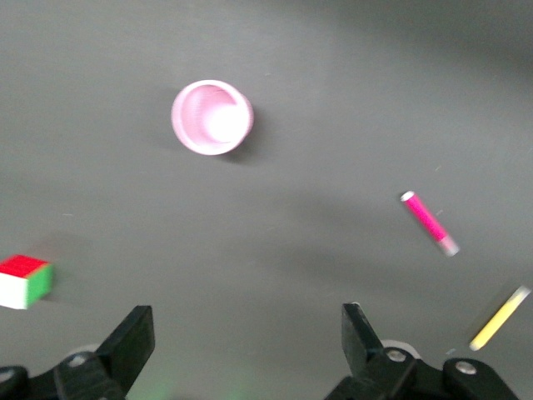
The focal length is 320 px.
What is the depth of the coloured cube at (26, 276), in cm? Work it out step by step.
Real span ~ 8.9 cm
Edges: (26, 256), (26, 308)
Span in pixels = 308 - 256 = 52 px
Distance from the camera = focal length * real span / span in pixels = 320 * 8.9 / 52 = 54.8 cm
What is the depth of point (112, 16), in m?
0.46
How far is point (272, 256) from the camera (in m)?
0.54
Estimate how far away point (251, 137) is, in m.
0.49
